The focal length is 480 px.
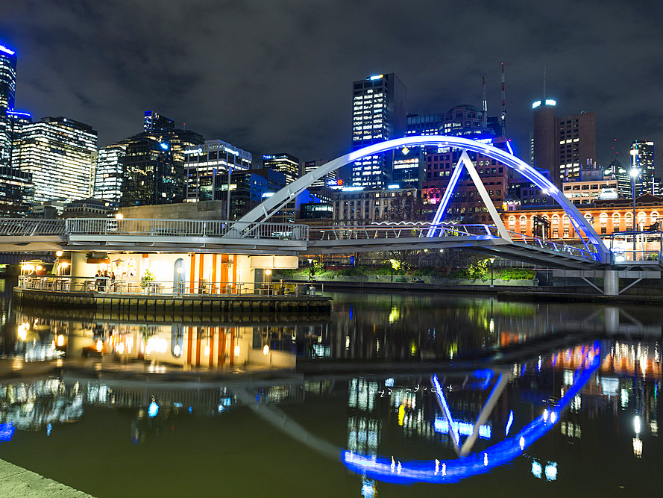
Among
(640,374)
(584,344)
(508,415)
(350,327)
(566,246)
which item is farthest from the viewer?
(566,246)

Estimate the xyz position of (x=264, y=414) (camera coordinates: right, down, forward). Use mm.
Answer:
(-1580, 3911, 11264)

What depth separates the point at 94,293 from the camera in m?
33.7

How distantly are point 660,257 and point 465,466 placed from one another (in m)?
54.8

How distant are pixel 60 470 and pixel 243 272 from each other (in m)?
29.3

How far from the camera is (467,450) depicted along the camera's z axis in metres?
9.22

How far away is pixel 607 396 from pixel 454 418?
17.8ft

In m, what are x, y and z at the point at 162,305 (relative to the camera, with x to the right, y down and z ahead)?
(-11.42, 3.83, 32.40)

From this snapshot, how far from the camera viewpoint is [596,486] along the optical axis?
303 inches

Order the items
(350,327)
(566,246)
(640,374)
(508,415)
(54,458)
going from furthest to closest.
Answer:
1. (566,246)
2. (350,327)
3. (640,374)
4. (508,415)
5. (54,458)

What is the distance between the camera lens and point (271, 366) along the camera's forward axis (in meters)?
16.7

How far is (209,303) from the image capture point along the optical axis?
32477mm

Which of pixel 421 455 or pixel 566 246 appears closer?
pixel 421 455

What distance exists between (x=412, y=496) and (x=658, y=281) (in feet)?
198

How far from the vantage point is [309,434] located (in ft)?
33.1

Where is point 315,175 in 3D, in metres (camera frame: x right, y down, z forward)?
(-1.28, -5.76, 37.52)

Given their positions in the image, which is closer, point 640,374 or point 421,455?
point 421,455

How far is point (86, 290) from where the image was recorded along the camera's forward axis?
35.6m

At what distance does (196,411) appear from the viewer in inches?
450

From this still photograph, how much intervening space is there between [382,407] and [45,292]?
32688 millimetres

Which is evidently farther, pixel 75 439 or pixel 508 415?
pixel 508 415

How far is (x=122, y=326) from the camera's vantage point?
86.6 ft

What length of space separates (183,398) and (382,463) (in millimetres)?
6181
